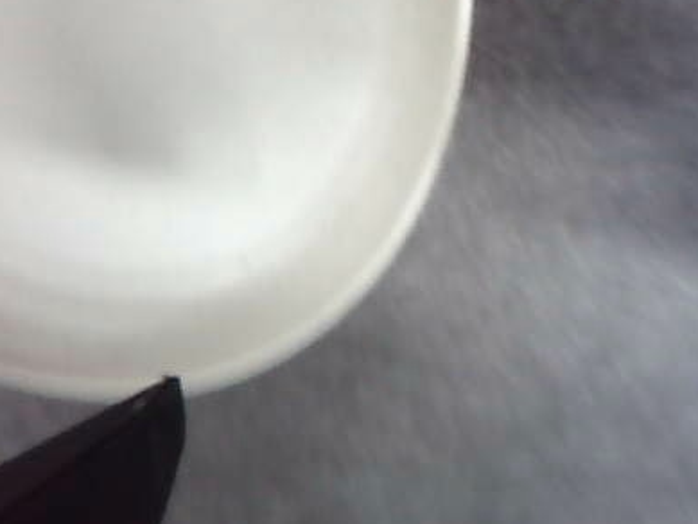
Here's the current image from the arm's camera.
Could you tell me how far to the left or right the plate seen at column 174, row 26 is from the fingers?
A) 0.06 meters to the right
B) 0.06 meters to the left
B) 0.06 meters to the left
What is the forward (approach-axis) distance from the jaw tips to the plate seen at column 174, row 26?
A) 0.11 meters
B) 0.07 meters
B) 0.07 meters
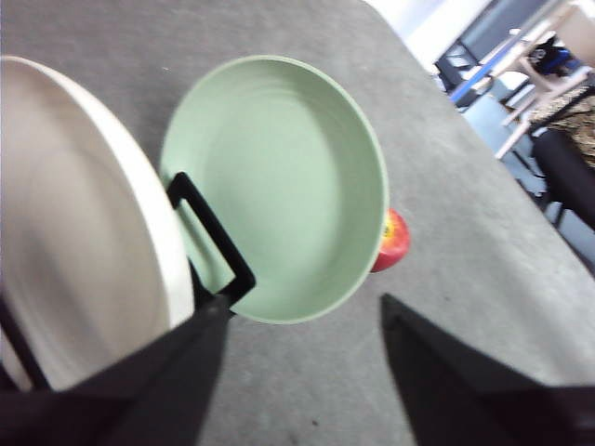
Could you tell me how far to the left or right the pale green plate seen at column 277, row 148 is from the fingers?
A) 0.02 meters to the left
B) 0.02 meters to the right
A) 0.02 meters to the left
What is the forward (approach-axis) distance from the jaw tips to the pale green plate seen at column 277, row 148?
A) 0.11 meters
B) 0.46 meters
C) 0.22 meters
C) 0.22 meters
